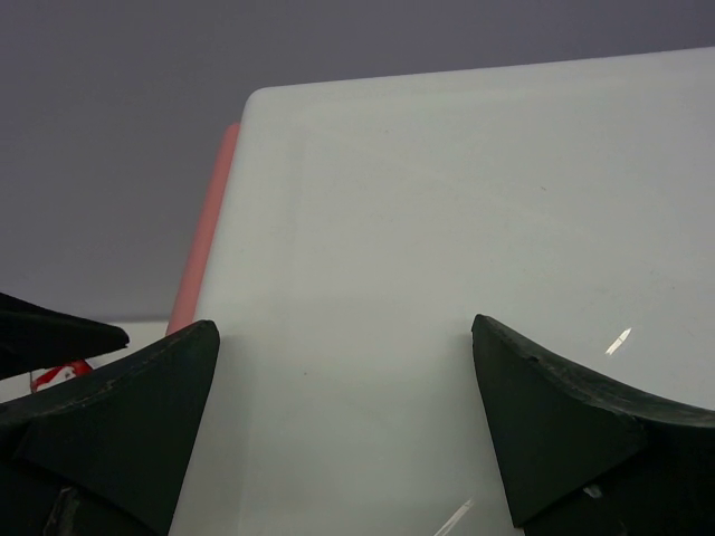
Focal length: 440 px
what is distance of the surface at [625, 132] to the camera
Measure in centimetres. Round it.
Depth: 19 cm.

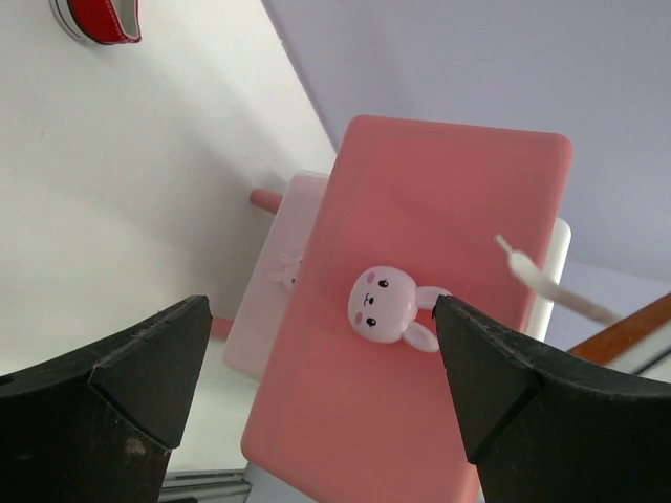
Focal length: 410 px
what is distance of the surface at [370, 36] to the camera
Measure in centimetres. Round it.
Depth: 59 cm.

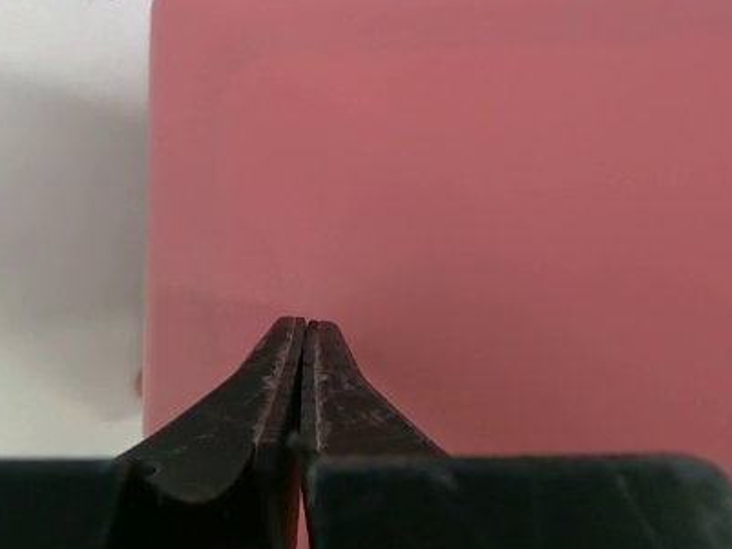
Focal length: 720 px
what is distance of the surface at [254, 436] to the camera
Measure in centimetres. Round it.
Depth: 9 cm.

